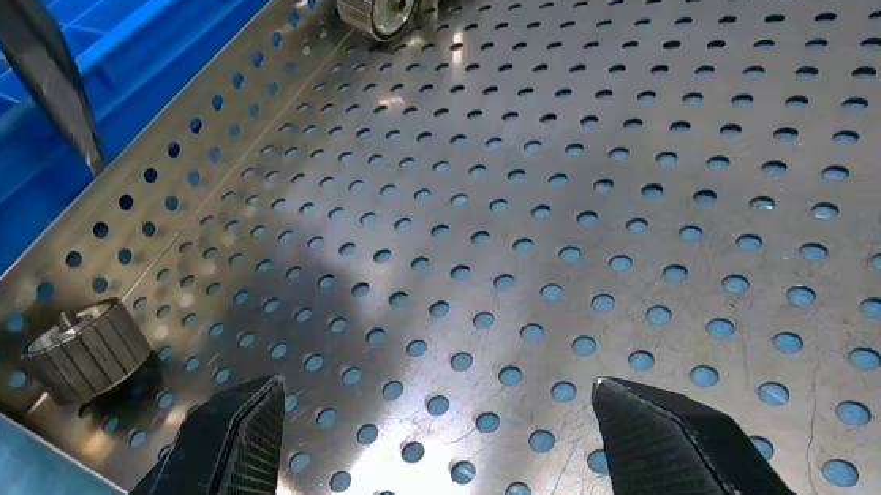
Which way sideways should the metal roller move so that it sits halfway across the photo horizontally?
right
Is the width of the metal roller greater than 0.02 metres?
yes
